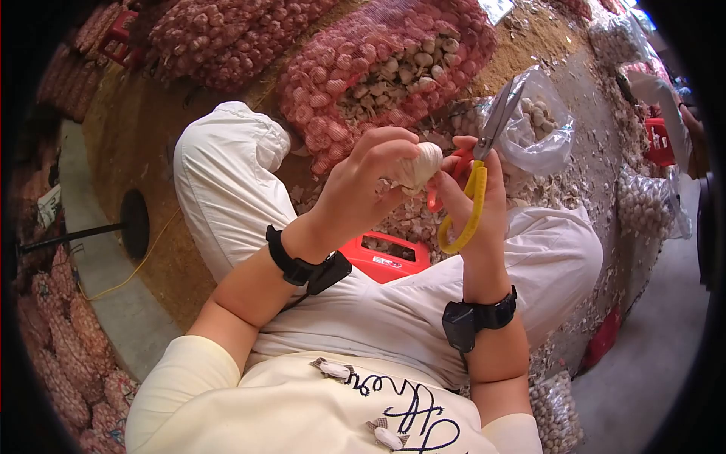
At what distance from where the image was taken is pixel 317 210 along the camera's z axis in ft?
0.81

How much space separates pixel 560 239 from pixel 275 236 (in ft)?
1.40

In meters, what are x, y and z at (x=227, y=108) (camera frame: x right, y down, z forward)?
(-0.301, -0.278, 0.407)

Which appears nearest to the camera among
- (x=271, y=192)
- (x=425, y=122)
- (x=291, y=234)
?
(x=291, y=234)

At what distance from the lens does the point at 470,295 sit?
243 millimetres

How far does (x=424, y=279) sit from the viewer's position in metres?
0.37

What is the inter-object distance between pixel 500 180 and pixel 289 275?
25.7 cm

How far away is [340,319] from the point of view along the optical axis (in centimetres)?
30.4

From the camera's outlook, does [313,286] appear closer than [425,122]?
Yes

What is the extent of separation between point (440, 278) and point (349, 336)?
172 mm

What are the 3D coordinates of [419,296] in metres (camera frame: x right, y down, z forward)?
(0.090, 0.102, 0.350)

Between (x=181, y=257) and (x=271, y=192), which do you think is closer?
(x=271, y=192)

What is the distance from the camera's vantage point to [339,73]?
487 mm

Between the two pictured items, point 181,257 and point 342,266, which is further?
point 181,257

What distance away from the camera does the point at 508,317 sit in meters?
0.22

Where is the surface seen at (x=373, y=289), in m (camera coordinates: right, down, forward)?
(0.019, 0.093, 0.368)

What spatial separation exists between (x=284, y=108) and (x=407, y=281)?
561mm

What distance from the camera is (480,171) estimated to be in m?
0.19

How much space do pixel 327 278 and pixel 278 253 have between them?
0.08 meters

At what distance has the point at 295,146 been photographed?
67.4 centimetres

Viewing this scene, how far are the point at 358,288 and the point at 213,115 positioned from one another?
1.460ft

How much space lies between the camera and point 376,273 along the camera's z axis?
0.42 m

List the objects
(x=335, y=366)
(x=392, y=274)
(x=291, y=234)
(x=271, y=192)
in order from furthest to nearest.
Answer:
1. (x=392, y=274)
2. (x=271, y=192)
3. (x=291, y=234)
4. (x=335, y=366)
